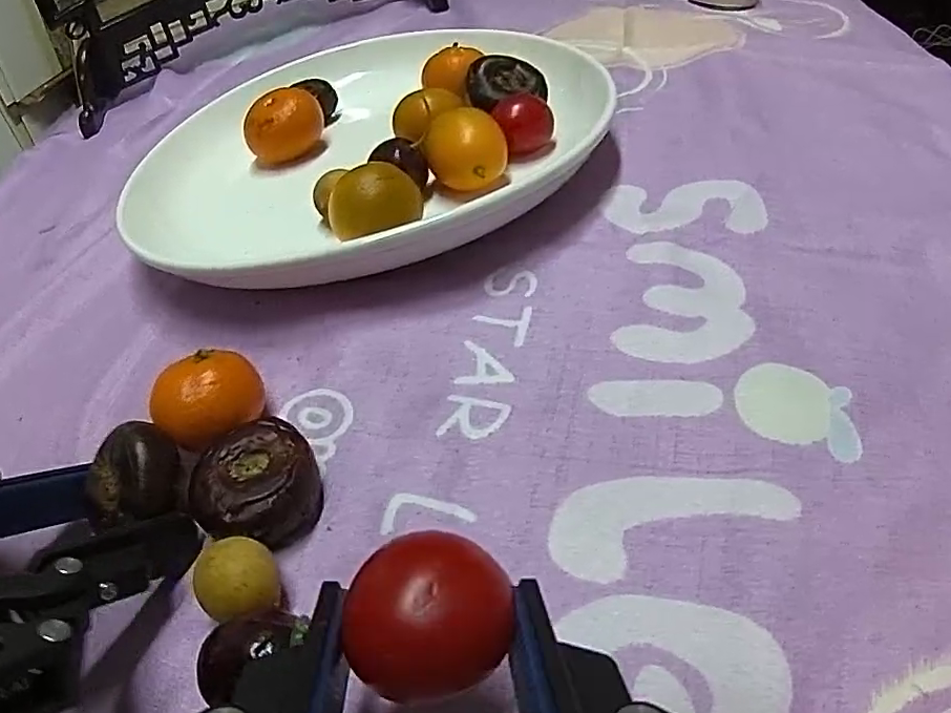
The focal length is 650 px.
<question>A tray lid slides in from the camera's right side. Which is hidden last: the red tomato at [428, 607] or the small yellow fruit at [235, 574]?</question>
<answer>The small yellow fruit.</answer>
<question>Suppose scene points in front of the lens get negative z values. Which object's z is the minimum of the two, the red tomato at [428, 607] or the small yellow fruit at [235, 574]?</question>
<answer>The small yellow fruit.</answer>
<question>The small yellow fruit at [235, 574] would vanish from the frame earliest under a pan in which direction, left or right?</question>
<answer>Right.</answer>
